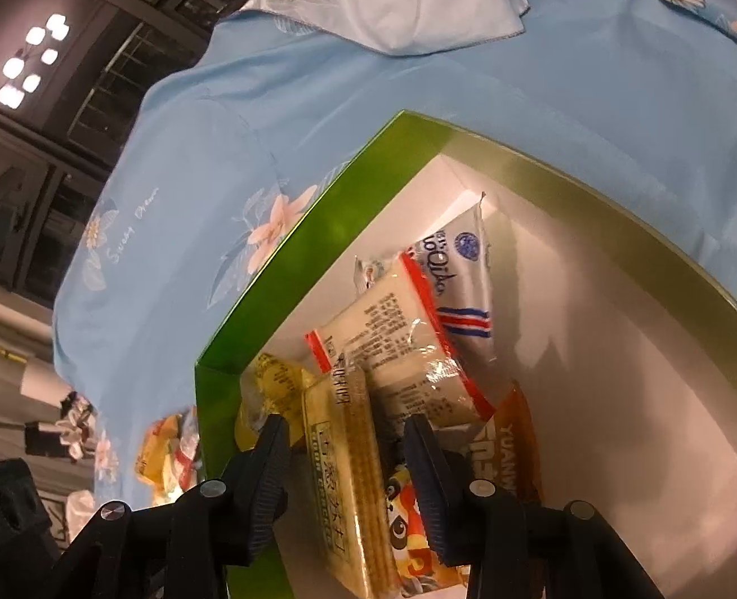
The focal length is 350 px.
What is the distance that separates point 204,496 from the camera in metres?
0.065

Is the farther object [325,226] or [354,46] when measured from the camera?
[354,46]

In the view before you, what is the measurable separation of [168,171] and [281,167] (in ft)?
0.749

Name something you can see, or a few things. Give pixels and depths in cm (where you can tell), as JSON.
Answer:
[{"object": "orange panda packet", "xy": [417, 534]}, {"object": "box", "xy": [293, 264], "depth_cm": 18.8}, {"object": "red-edged clear packet", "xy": [394, 326]}]

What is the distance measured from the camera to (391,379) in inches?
5.23

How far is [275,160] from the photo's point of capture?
424mm

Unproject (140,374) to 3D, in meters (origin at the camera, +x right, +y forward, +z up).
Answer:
(-0.377, 0.476, -0.117)

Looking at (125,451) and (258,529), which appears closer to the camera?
(258,529)

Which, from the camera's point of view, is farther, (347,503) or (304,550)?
(304,550)

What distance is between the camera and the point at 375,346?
140mm

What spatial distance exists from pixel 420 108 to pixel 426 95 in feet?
0.069

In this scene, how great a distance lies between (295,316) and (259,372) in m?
0.040

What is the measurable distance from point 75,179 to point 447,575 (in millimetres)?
1399

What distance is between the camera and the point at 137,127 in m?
0.456

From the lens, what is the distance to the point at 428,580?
9.2cm

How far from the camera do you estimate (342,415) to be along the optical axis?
12.9 centimetres

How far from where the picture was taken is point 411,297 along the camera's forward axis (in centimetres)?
13.1

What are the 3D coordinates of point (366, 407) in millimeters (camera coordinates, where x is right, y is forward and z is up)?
(-1, 132, -42)
